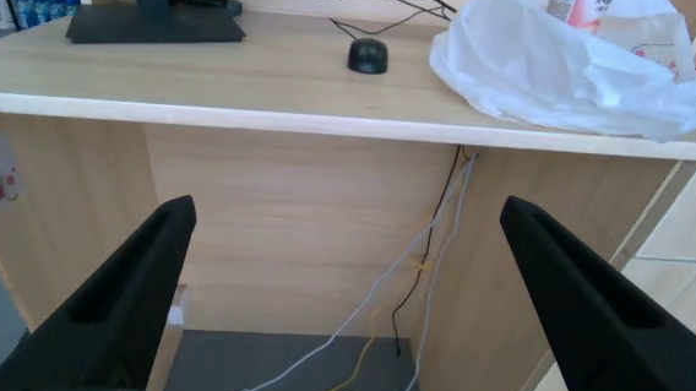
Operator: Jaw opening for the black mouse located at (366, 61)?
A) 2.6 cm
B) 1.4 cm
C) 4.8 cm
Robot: C) 4.8 cm
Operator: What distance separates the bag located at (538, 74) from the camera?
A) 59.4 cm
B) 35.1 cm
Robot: B) 35.1 cm
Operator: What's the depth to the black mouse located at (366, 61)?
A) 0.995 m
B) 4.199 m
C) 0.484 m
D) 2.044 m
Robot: C) 0.484 m
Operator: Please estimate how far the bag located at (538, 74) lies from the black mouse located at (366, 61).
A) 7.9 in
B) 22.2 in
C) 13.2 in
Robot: A) 7.9 in
